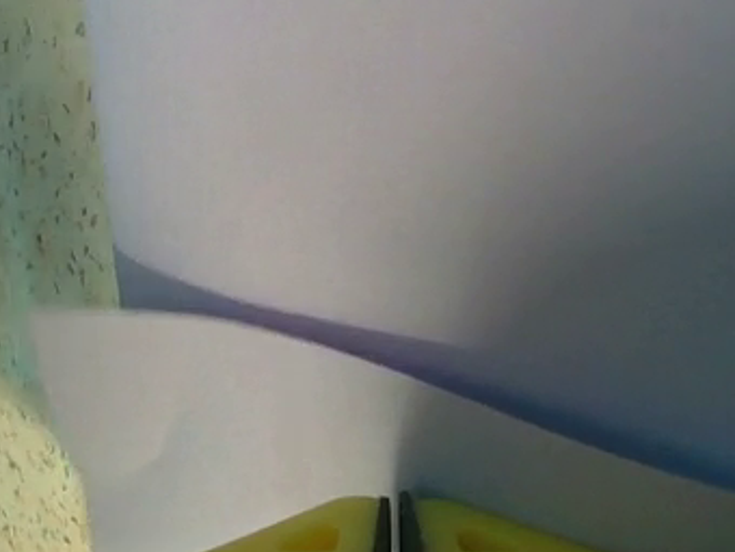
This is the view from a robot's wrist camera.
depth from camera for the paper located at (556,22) Roughly 7.4 centimetres.
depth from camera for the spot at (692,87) Roughly 6.6 centimetres.
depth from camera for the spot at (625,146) Roughly 7.2 centimetres.
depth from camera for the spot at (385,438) Roughly 10.1 centimetres.
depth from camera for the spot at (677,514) Roughly 7.5 centimetres.
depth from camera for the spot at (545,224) Roughly 7.9 centimetres.
